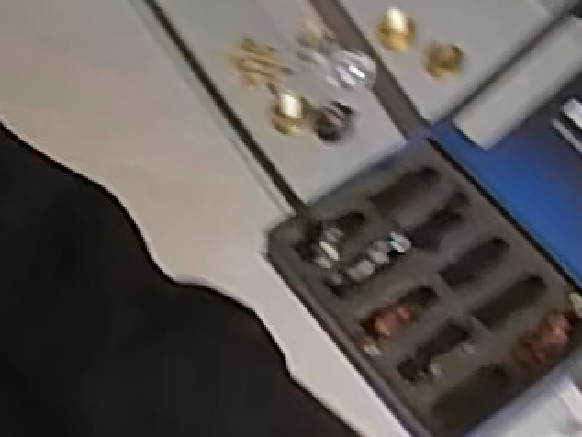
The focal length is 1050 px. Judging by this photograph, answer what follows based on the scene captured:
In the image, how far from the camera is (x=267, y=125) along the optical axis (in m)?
0.993

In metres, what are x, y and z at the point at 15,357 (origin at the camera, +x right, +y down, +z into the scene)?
(-0.090, 0.046, 0.356)

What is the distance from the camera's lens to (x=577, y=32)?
0.903 m

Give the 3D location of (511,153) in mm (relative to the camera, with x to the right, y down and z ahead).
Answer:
(190, -56, 897)

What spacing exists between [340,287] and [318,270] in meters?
0.023

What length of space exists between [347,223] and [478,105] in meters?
0.157

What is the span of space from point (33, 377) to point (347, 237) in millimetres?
544

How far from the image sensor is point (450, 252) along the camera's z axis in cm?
87.7

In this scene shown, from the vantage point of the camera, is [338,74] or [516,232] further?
[338,74]

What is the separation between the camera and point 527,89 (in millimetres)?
902

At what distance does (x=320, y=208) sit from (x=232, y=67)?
191mm

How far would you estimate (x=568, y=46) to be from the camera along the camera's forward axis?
905 millimetres

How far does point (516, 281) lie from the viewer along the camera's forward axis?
0.856 m

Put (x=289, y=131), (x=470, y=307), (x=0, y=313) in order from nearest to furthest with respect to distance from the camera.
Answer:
(x=0, y=313), (x=470, y=307), (x=289, y=131)

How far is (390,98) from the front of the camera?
0.993 m

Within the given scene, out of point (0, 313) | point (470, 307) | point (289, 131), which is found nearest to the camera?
point (0, 313)

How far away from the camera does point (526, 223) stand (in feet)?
2.880

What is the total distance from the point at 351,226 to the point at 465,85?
17.7 cm

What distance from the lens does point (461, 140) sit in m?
0.910

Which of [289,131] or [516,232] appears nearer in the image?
[516,232]

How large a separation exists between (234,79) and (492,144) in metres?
0.261

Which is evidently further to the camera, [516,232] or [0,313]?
[516,232]

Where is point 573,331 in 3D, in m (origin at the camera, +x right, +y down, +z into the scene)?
(0.226, 0.090, 0.828)
